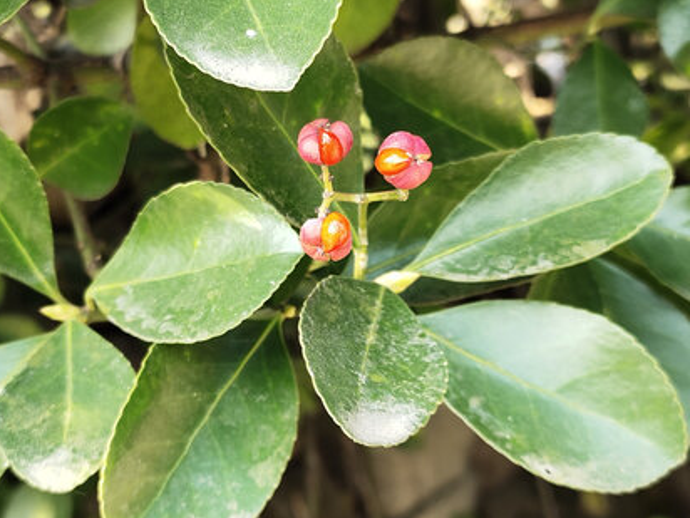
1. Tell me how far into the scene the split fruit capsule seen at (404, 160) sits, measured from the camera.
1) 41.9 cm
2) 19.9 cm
2
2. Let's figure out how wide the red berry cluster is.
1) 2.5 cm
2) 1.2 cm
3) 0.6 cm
1
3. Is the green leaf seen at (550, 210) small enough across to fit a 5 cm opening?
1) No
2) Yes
2
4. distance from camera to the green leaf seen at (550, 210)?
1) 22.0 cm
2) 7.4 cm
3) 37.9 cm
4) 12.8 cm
1
